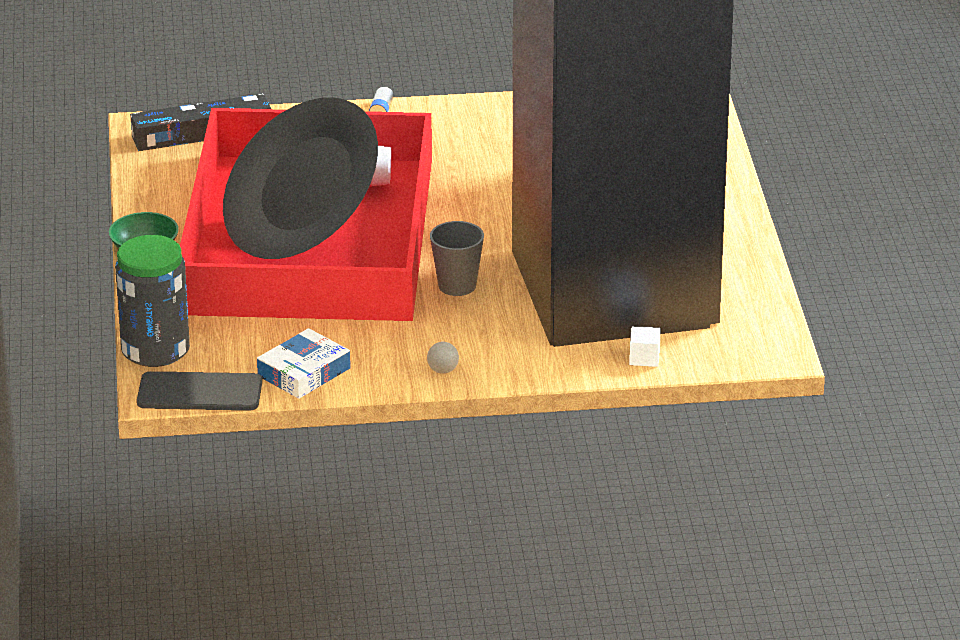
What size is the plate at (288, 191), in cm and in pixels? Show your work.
Actual size ≈ 24.0 cm
Opposite edges: (240, 248), (360, 108)
Size in the image = √((360 - 240)² + (248 - 108)²) = 184 px
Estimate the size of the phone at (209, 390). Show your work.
Actual size ≈ 14.9 cm
Opposite edges: (139, 389), (260, 392)
Size in the image = √((260 - 139)² + (392 - 389)²) = 121 px
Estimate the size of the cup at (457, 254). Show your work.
Actual size ≈ 9.7 cm
Opposite edges: (457, 221), (457, 295)
Size in the image = 295 - 221 = 74 px
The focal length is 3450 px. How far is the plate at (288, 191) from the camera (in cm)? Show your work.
Depth = focal length × actual size / size in the image = 3450 × 24.0 / 184 = 450.0 cm
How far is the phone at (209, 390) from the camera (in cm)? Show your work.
Depth = focal length × actual size / size in the image = 3450 × 14.9 / 121 = 424.8 cm
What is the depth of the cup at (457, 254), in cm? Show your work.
Depth = focal length × actual size / size in the image = 3450 × 9.7 / 74 = 452.2 cm
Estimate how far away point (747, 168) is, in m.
4.71
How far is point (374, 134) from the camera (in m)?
4.45
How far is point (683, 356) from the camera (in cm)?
432.9
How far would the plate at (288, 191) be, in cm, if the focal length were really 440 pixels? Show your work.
Depth = focal length × actual size / size in the image = 440 × 24.0 / 184 = 57.4 cm
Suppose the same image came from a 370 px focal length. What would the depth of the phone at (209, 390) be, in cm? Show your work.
Depth = focal length × actual size / size in the image = 370 × 14.9 / 121 = 45.6 cm
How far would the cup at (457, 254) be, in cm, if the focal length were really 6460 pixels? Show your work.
Depth = focal length × actual size / size in the image = 6460 × 9.7 / 74 = 846.8 cm
